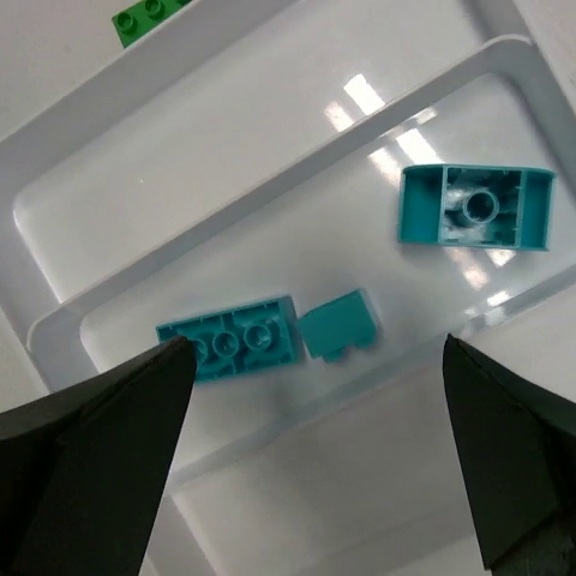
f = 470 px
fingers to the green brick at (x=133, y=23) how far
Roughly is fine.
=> I'd put it at 8 inches.
